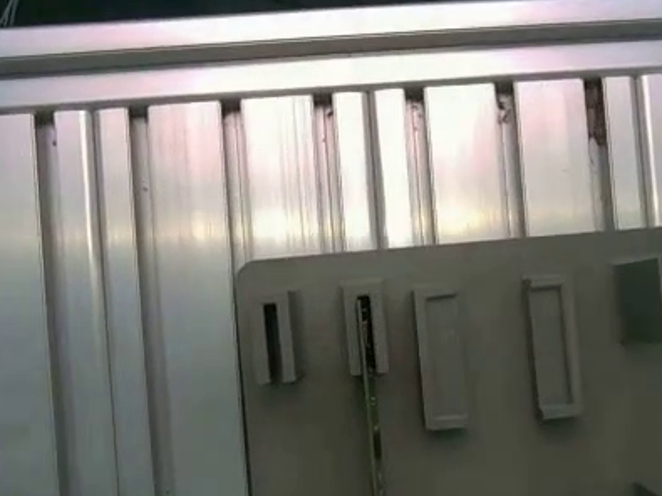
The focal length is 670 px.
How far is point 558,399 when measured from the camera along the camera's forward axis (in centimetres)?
26.2

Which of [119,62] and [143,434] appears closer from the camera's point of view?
[143,434]

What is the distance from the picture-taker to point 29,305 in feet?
0.95

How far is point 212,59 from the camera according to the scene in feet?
1.00

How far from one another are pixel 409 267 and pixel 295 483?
10.2cm

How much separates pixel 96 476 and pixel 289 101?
18.0cm

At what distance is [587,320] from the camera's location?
0.27 meters

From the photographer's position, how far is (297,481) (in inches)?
10.69

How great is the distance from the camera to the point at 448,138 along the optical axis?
291 millimetres

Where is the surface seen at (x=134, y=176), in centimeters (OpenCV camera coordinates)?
(-8.4, -3.0, 29.7)

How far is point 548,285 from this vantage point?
10.42 inches

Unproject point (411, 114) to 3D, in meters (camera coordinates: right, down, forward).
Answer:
(0.036, -0.058, 0.295)

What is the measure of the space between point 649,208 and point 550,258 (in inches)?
2.10

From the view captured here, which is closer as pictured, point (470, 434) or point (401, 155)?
point (470, 434)

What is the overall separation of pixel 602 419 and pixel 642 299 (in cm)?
5.6

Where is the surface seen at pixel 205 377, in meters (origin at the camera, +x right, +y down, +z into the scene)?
(-0.053, 0.055, 0.283)

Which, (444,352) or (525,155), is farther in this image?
(525,155)

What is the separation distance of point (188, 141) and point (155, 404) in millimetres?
114

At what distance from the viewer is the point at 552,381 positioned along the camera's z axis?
0.862ft

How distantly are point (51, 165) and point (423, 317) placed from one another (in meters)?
0.17

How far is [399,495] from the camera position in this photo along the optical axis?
269 mm
